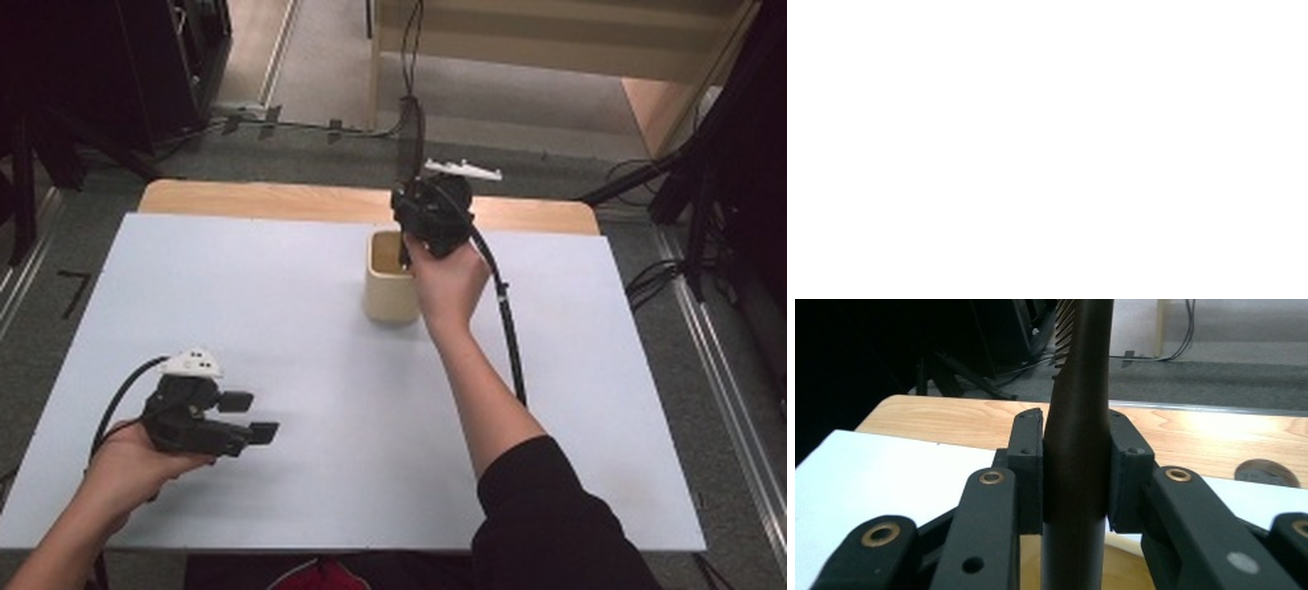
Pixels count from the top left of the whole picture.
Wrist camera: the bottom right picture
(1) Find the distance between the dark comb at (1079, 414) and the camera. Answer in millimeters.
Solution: ~86 millimeters.
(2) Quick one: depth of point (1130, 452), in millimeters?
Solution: ~81 millimeters.
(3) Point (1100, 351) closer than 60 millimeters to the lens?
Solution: No.
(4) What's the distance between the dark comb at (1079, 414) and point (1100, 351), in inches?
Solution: ~0.8 inches.
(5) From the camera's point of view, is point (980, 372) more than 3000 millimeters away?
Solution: No.
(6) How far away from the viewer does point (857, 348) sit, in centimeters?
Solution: ~108.3 centimeters.
